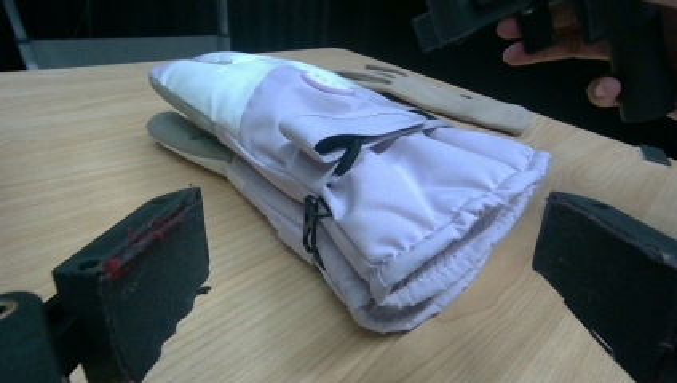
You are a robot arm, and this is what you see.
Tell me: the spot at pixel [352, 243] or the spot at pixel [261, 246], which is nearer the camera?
the spot at pixel [352, 243]
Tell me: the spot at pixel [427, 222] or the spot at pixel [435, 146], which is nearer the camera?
the spot at pixel [427, 222]
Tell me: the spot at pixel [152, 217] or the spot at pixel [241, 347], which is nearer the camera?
the spot at pixel [152, 217]
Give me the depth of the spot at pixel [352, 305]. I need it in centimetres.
13.2 cm
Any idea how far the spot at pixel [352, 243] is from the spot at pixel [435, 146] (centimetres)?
6.1 cm
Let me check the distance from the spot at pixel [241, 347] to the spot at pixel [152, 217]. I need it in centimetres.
9.0 cm
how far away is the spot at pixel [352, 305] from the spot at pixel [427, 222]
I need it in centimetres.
4.5 cm
